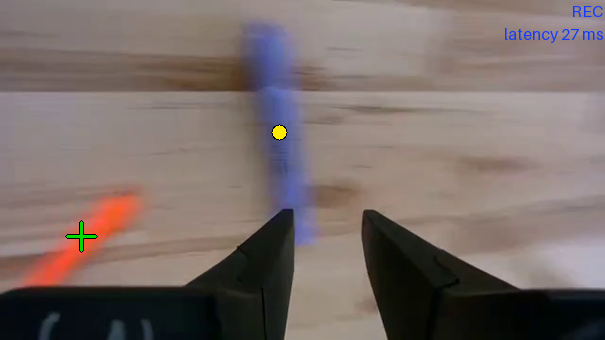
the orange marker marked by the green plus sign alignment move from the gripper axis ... left by 138 mm; down by 38 mm
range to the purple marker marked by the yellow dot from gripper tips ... 82 mm
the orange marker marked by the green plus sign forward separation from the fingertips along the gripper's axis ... 53 mm
